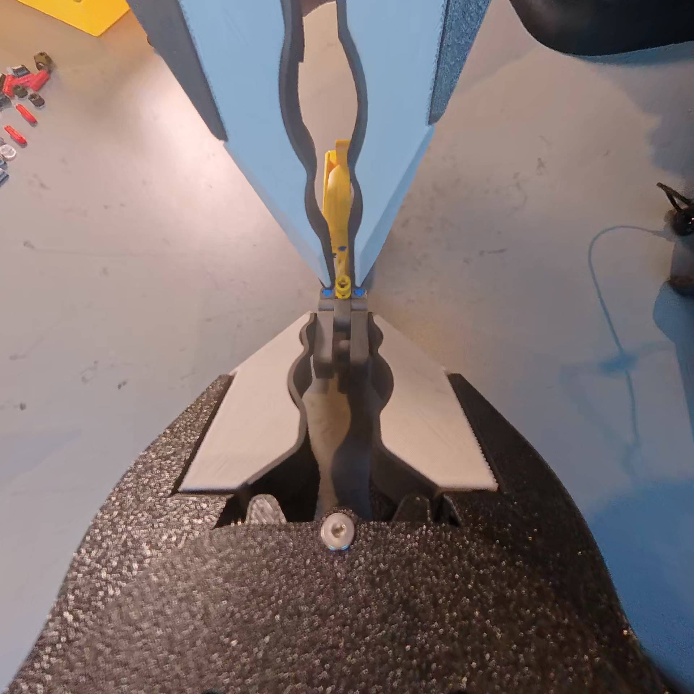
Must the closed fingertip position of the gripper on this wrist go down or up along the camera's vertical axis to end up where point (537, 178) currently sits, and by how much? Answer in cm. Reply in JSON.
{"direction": "up", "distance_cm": 8.9}

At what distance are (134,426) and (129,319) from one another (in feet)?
0.193

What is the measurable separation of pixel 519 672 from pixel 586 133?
0.268 meters

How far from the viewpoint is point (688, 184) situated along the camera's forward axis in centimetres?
17.6

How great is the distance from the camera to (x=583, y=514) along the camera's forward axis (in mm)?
132

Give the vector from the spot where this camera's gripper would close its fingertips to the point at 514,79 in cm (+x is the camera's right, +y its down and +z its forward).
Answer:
(11.5, -16.9, 4.7)

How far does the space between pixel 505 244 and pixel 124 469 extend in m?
0.235

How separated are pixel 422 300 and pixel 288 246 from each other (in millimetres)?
84

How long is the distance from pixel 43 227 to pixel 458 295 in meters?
0.252

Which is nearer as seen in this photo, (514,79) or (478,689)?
(478,689)

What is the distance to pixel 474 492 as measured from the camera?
63mm

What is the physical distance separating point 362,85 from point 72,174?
0.703ft

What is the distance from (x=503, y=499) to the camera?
0.201 feet

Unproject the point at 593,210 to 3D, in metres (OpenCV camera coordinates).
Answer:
(0.146, -0.081, 0.173)

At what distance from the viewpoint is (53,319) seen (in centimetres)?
16.3

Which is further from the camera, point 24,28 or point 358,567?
point 24,28

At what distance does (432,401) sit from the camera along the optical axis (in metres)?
0.086

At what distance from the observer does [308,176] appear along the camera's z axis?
3.74 inches

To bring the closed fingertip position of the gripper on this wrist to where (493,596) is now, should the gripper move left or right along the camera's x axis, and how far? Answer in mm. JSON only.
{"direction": "right", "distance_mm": 22}

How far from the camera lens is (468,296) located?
0.161 metres

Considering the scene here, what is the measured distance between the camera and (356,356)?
0.400 feet

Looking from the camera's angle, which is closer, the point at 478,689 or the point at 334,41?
the point at 478,689

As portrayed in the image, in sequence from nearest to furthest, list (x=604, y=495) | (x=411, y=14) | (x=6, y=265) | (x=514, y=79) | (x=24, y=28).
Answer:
(x=411, y=14), (x=604, y=495), (x=6, y=265), (x=514, y=79), (x=24, y=28)

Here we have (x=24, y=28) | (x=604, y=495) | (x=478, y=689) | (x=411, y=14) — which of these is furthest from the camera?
(x=24, y=28)

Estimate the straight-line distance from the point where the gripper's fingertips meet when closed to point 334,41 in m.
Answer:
0.219

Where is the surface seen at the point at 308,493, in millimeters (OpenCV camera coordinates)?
(-18, 69, 137)

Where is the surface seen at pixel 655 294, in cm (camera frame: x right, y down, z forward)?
(16.8, -2.9, 15.8)
